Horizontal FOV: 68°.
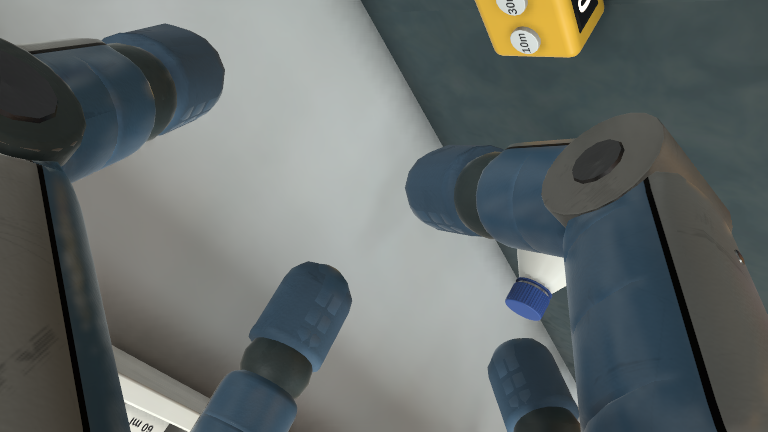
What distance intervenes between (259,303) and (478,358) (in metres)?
0.465

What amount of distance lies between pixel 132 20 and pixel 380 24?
24.9 cm

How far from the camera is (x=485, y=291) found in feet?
2.856

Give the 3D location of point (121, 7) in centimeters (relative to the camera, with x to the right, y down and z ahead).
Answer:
(-18.6, -14.8, 40.1)

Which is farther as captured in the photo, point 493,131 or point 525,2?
point 493,131

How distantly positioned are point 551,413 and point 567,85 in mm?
403

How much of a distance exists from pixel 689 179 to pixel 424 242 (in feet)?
2.122

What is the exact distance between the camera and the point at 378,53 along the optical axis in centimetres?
59.6

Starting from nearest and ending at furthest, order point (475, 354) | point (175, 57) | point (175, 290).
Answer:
1. point (175, 57)
2. point (175, 290)
3. point (475, 354)

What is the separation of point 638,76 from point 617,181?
0.420 meters

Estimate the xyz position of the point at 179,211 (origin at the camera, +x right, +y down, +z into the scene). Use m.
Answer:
(-0.169, -0.004, 0.467)

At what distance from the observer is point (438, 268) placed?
30.04 inches

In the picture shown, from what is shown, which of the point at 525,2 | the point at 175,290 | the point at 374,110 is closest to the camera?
the point at 525,2

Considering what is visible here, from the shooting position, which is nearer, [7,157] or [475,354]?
[7,157]

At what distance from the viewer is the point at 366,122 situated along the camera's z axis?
605 millimetres

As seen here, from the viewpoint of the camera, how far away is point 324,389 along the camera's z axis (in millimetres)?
645

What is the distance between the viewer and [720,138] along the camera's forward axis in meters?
0.456

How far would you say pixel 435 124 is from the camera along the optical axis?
0.676 metres

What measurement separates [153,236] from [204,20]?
0.581 feet

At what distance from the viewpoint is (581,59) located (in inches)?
18.40

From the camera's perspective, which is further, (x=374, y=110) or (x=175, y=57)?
(x=374, y=110)

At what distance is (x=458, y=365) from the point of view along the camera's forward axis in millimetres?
857

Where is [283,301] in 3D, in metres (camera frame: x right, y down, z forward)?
(-0.027, 0.023, 0.151)
